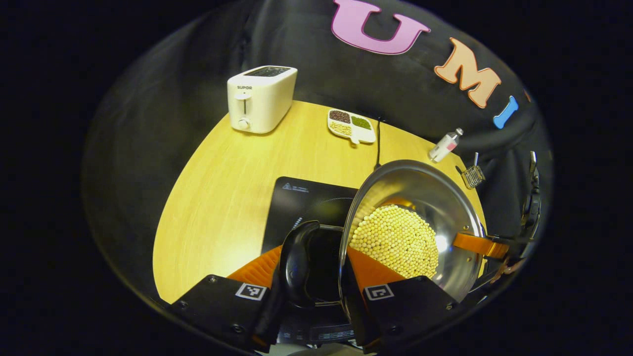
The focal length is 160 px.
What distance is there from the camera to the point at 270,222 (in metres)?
0.212

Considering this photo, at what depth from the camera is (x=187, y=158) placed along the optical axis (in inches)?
13.55

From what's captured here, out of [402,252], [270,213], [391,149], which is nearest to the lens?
[402,252]

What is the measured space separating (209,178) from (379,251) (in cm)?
33.2

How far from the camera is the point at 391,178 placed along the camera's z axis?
170 millimetres

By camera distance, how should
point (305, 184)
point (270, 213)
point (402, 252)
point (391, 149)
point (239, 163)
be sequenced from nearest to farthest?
point (402, 252)
point (270, 213)
point (305, 184)
point (239, 163)
point (391, 149)

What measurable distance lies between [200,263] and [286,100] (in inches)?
18.79

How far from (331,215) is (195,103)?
20.45 inches

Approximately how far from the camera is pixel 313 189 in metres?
0.253

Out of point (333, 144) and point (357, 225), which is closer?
point (357, 225)

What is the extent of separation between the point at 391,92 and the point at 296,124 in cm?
38.9

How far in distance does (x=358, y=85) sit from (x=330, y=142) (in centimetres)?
30.9

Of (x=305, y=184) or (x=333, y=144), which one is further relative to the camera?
(x=333, y=144)

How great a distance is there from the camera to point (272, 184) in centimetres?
30.3

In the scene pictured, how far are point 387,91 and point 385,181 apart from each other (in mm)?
512

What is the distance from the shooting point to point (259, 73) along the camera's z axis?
0.295 m

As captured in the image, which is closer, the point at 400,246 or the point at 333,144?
the point at 400,246

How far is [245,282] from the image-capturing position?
6.9cm

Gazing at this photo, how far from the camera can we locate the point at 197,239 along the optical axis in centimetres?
20.1

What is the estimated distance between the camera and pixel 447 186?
174 millimetres

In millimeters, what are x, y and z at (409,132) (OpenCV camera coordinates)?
(413, -249, 593)

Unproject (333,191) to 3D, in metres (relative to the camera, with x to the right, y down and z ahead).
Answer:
(0.025, 0.018, 0.256)

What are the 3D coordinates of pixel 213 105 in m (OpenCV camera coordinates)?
(-0.365, -0.302, 0.404)
